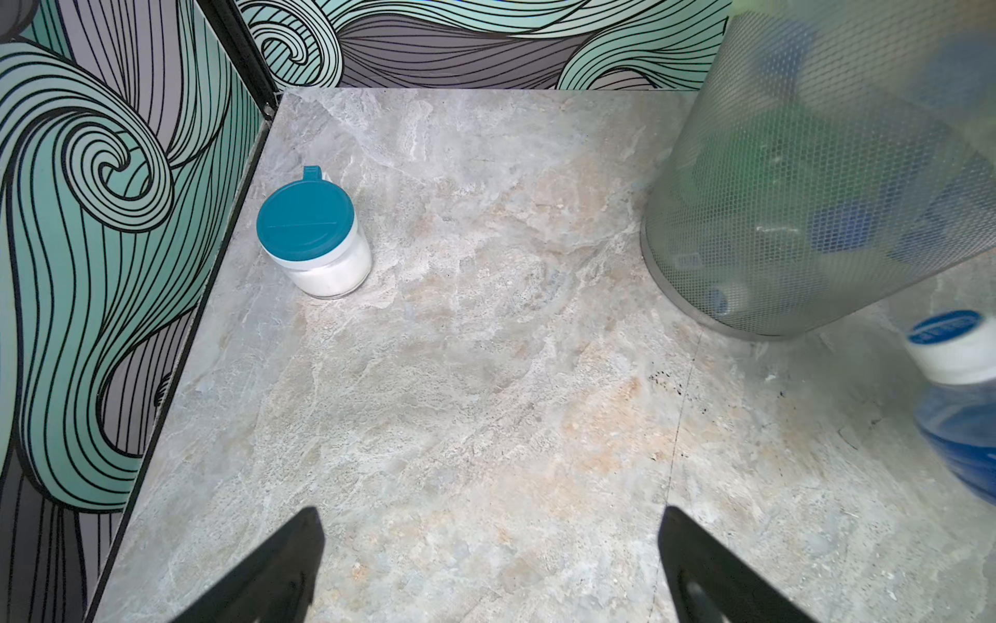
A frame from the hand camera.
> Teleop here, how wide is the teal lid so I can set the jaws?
8.3 centimeters
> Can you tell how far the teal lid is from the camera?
31.6 centimeters
